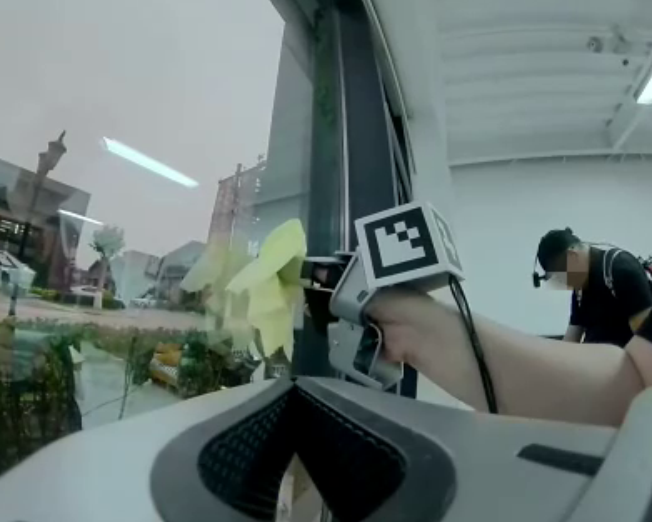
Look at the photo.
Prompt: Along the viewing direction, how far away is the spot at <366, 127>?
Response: 67.6 cm.

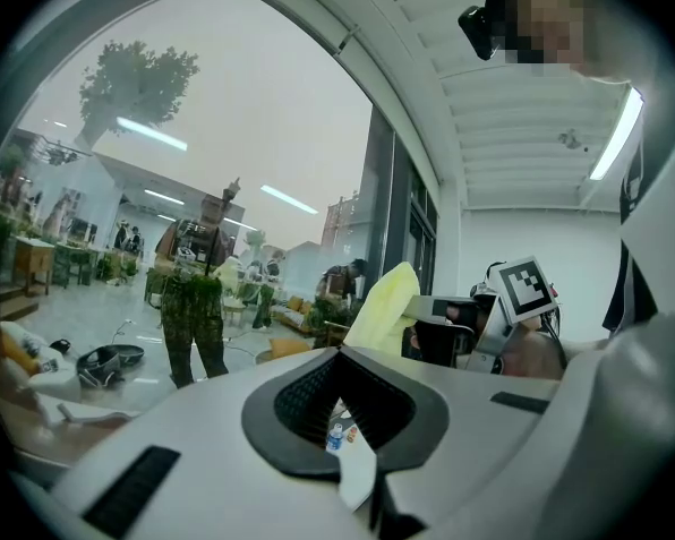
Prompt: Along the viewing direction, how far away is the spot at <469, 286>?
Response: 212.3 cm.

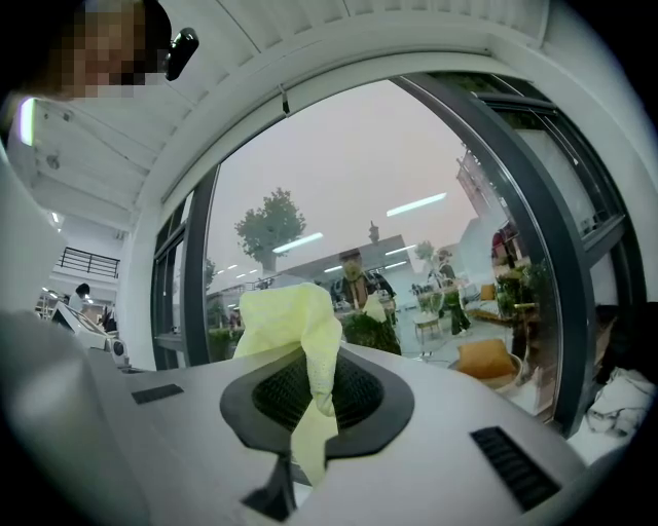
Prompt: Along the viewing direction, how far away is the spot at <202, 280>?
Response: 78.5 cm.

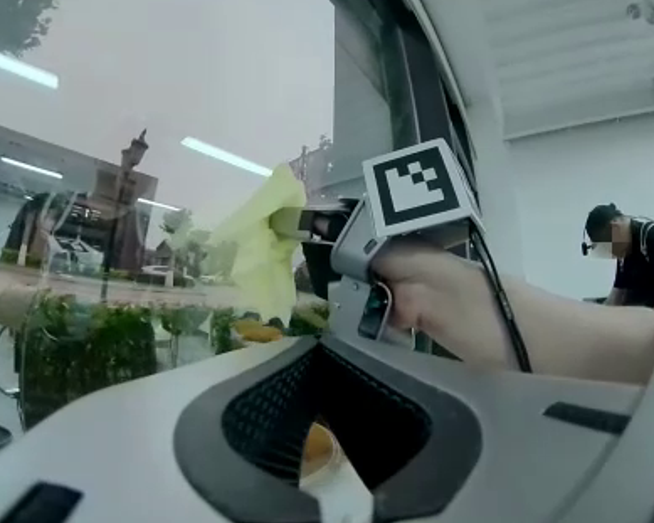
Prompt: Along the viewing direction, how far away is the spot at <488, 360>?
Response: 17.0 cm.

